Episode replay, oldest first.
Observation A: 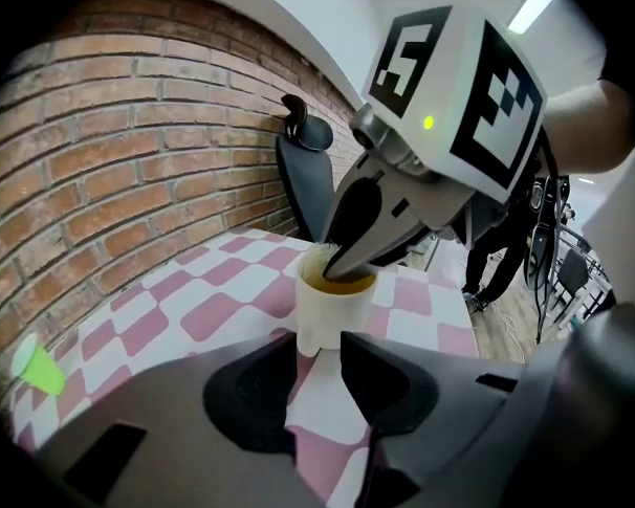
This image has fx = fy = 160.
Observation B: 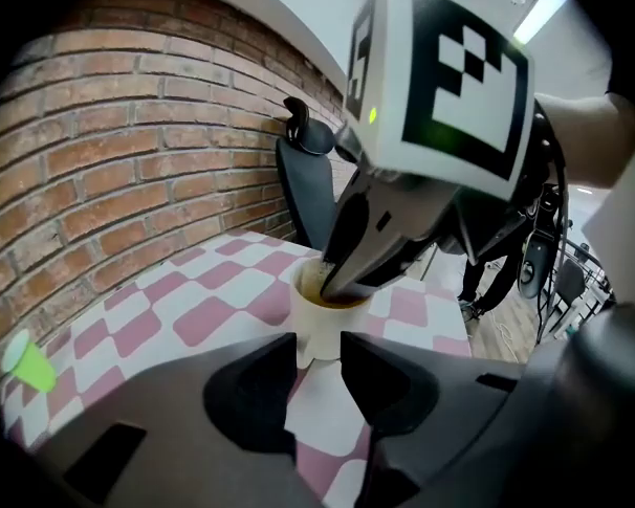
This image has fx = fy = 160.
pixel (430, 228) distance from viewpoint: 63 mm
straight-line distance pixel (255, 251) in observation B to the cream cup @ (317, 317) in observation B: 298 mm
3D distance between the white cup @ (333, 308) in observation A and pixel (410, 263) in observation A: 2127 mm
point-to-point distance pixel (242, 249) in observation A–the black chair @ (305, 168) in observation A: 328 mm
